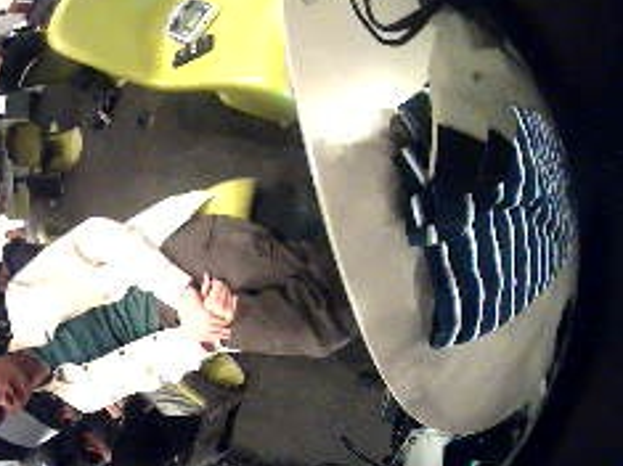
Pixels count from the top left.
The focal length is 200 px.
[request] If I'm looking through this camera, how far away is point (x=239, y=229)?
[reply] 18.3in
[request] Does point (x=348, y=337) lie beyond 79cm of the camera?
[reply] Nope
